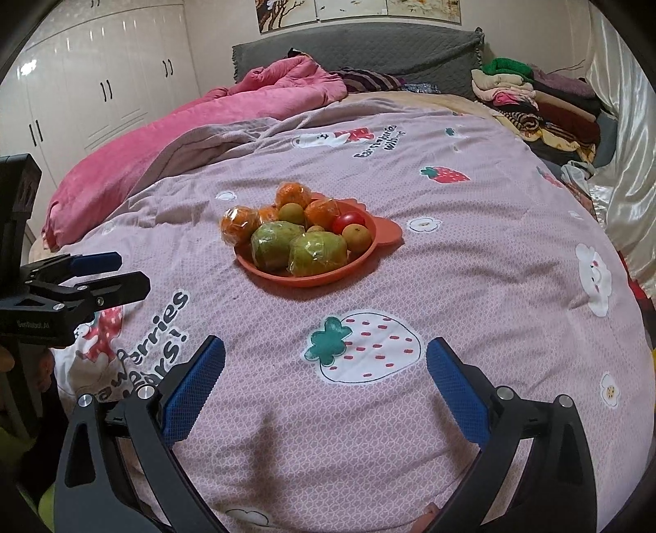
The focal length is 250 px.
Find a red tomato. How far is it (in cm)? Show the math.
Location: (349, 220)
Opposite edges: (332, 227), (362, 215)
Size in pixels = √((362 − 332)² + (227 − 215)²) = 32 px
Real size ≈ 3.2 cm
Depth = focal length × real size / size in pixels = 250 × 3.2 / 32 = 25.0 cm
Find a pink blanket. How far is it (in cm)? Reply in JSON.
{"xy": [185, 127], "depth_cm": 46.2}
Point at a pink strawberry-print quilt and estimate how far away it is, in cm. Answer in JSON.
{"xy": [472, 267], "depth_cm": 19.2}
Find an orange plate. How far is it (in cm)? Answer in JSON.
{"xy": [287, 281], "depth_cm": 18.9}
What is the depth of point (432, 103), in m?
0.890
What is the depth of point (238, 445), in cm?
11.8
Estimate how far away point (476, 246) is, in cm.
19.8
